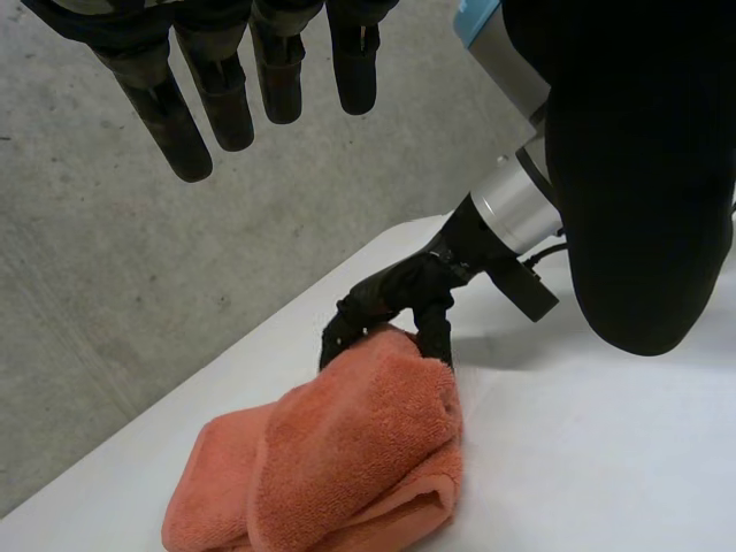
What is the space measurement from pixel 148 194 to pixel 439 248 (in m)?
0.535

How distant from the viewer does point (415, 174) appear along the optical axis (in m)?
1.103

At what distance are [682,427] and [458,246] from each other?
0.606 feet

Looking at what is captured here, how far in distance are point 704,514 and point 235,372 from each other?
0.578 meters

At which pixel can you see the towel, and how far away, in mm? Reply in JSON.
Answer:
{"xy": [346, 461], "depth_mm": 262}

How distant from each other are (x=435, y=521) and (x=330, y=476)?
0.066 m

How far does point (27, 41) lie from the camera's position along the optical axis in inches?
23.96

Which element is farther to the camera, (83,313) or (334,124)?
(334,124)

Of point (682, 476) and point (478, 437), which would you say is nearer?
point (682, 476)

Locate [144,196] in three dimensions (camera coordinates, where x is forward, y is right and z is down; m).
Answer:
(0.696, -0.349, -0.130)

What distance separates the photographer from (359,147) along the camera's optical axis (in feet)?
3.226

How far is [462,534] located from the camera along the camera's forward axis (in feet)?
0.867

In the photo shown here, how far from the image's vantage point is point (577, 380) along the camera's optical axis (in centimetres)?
33.8

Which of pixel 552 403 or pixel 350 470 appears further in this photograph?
pixel 552 403

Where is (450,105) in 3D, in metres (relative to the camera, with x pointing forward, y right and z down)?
(1.194, 0.215, -0.464)

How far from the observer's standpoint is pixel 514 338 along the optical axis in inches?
16.67

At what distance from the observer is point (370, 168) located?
3.298 feet

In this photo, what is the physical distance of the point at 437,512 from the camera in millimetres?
262
